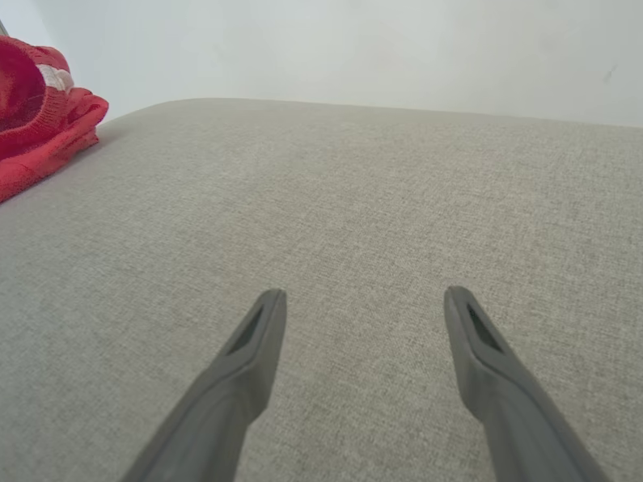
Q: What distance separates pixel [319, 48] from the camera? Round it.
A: Roughly 0.59 meters
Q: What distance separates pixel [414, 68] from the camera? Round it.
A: Roughly 0.52 meters
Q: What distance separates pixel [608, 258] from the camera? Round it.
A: Roughly 0.15 meters
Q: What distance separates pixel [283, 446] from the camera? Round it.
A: Roughly 0.12 meters
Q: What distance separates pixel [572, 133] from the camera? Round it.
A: Roughly 0.25 meters
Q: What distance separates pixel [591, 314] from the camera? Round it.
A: Roughly 0.13 meters
